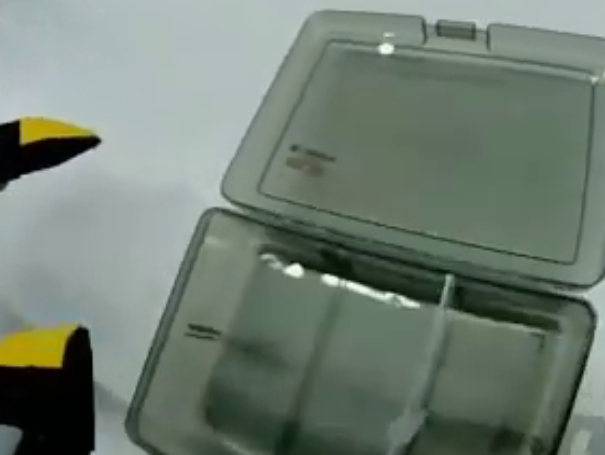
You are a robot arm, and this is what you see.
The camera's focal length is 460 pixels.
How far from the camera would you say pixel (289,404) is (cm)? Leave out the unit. 20.6
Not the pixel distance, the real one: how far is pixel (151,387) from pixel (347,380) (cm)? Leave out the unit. 8.6
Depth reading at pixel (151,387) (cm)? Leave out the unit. 18.7
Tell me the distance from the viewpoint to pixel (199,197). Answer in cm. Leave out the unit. 26.1
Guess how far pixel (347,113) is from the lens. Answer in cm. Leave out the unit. 20.8
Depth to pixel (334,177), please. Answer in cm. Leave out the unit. 19.8
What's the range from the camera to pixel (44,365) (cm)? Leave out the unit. 8.2
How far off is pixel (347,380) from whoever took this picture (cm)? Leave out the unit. 19.9
